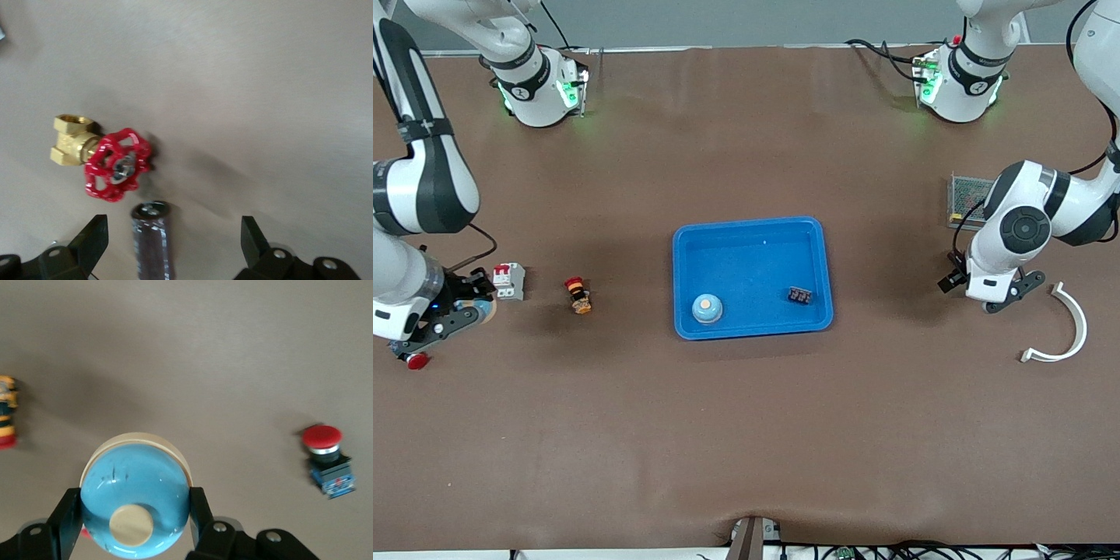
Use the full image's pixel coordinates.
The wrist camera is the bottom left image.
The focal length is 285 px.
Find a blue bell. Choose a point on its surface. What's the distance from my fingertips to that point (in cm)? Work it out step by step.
Where the fingertips would meet: pixel (134, 500), depth ≈ 16.4 cm
Blue bell: pixel (135, 498), depth ≈ 13.0 cm
Forward = object depth - fingertip depth = 13.0 - 16.4 = -3.4 cm
Right of the fingertips ≈ 0.2 cm
Down from the fingertips ≈ -1.3 cm
Total distance = √(forward² + right² + down²) = √((-3.4)² + 0.2² + (-1.3)²) = 3.6 cm
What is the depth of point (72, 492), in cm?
14.7
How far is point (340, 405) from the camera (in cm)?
32.0
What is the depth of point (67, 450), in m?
0.33
